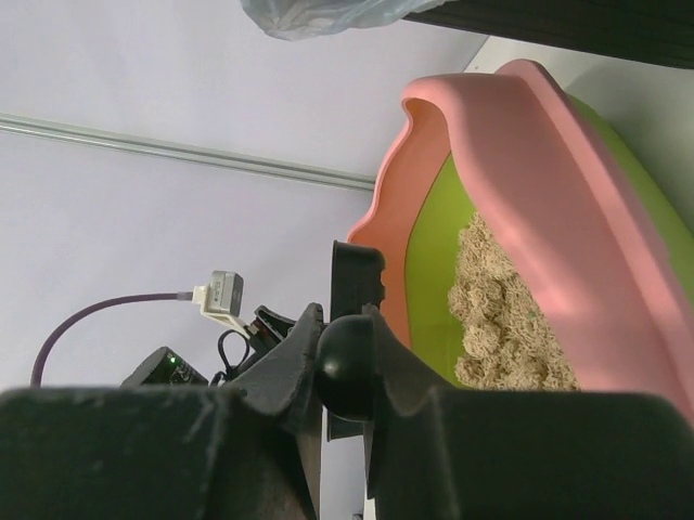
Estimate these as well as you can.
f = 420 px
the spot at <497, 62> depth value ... 50.5 cm
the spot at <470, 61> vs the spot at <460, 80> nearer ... the spot at <460, 80>
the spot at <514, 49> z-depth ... 47.1 cm
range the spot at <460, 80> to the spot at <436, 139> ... 9.8 cm
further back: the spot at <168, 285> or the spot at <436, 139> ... the spot at <168, 285>
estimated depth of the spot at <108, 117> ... 84.4 cm
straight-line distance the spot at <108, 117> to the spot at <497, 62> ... 74.7 cm
